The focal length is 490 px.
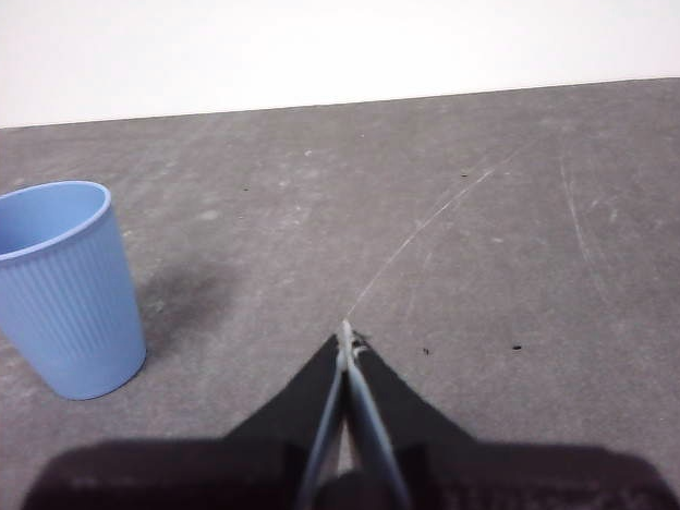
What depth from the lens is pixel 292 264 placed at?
380 millimetres

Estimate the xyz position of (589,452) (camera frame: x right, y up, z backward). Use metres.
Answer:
(0.029, -0.023, -0.057)

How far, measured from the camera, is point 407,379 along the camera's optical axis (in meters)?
0.273

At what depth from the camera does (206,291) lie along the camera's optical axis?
14.27 inches

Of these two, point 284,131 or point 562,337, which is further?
point 284,131

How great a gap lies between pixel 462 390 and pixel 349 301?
10.2cm

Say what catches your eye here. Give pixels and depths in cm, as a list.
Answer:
- faint pale scratch (425, 225): 40.8 cm

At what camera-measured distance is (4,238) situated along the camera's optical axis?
10.19 inches

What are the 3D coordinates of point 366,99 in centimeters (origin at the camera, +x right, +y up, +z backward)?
(3.8, 22.3, -70.4)

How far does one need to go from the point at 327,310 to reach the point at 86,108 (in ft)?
2.000

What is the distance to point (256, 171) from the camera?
1.763 feet

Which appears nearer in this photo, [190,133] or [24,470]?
[24,470]

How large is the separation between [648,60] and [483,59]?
0.215 meters

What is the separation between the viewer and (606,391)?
0.253 m

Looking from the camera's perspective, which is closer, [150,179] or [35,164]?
[150,179]

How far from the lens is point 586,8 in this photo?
615mm

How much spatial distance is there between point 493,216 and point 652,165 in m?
0.177

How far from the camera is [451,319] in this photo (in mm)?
310
